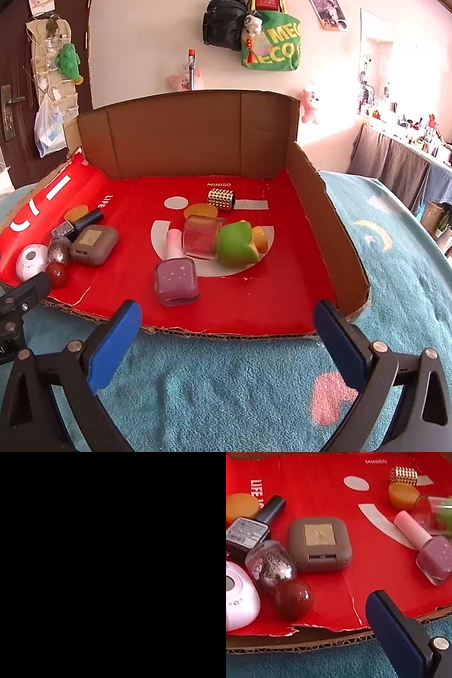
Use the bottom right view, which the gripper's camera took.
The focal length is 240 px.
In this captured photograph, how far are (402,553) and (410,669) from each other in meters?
0.14

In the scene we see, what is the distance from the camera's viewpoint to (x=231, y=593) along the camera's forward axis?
0.438ft

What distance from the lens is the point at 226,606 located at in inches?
5.01

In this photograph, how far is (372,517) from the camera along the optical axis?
236 millimetres

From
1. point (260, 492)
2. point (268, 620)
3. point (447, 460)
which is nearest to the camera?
point (268, 620)

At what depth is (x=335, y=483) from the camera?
26.6 cm

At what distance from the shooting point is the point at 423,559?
19.7cm

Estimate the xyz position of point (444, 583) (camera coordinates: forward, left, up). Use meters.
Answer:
(0.200, -0.097, -0.019)

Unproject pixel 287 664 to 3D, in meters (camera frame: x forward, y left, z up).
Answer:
(0.142, 0.029, -0.064)

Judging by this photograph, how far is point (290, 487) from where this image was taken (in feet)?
0.82

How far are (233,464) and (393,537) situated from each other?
219mm

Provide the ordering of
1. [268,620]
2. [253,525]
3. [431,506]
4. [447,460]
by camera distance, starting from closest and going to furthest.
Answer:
[268,620] → [253,525] → [431,506] → [447,460]

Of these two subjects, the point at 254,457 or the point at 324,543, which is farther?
the point at 254,457

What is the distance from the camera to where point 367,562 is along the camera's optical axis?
0.20 meters

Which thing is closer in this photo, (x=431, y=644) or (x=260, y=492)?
(x=431, y=644)

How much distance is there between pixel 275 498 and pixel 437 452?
265mm

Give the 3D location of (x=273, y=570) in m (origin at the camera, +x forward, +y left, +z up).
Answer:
(0.154, 0.043, -0.004)

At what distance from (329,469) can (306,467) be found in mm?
29

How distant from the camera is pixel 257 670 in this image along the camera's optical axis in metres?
0.14

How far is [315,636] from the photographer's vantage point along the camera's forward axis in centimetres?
12.8

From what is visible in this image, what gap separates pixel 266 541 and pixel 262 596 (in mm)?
39

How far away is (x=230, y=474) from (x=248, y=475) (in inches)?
0.90

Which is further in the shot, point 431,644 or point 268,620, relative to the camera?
point 268,620
